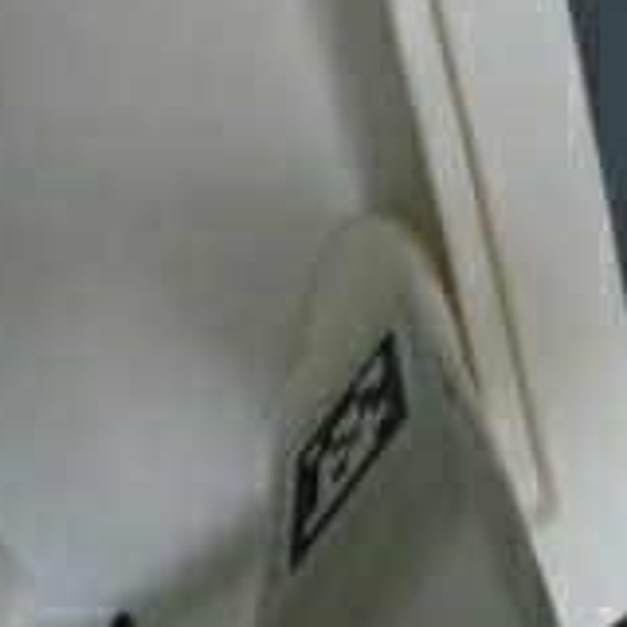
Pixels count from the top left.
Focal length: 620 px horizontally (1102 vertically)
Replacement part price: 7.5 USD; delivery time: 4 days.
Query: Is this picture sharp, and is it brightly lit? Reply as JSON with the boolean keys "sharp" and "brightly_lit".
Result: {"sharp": false, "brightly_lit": false}
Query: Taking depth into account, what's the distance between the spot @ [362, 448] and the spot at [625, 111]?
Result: Estimated: 9.3cm.
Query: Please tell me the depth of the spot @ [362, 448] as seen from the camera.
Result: It's 8.5cm away.
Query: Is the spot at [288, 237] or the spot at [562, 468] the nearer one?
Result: Should be the spot at [562, 468].
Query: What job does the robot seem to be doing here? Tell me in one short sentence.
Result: It may be handling or positioning a pale part with a printed marker next to a raised edge, but the exact task isn't clear.
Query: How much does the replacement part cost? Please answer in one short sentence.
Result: The replacement part costs 7.5 USD.
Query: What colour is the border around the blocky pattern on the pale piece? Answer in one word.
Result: Black
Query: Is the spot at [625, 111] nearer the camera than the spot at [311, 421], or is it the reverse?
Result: The closer one is the spot at [311, 421].
